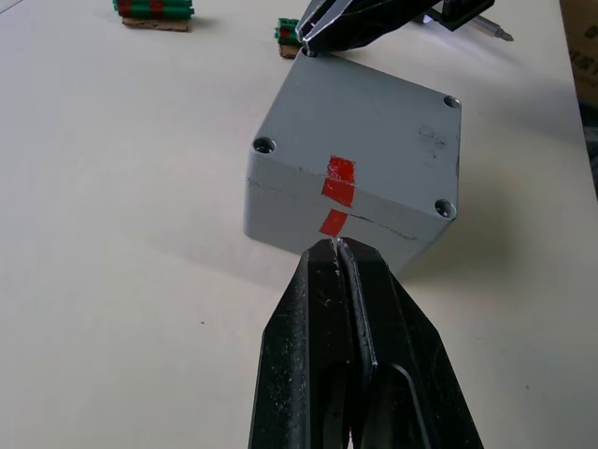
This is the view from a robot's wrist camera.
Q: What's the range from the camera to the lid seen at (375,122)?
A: 14.9 cm.
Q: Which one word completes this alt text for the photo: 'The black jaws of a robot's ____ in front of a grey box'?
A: Gripper
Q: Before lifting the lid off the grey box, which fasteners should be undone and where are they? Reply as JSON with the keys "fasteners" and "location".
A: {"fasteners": "screws", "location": "corners of the lid"}
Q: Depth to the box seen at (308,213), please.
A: 14.7 cm.
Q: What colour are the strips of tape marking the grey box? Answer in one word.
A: Red
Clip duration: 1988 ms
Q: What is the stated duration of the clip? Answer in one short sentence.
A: The clip lasts 1988 ms.
